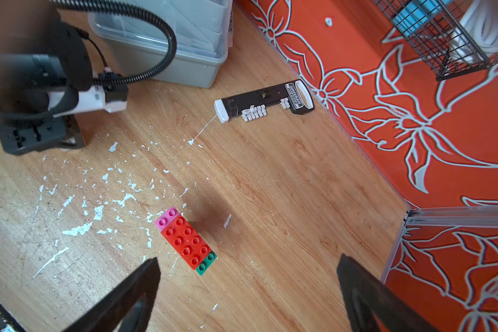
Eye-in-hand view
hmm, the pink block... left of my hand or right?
left
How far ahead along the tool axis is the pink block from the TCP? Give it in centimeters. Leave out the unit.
13.9
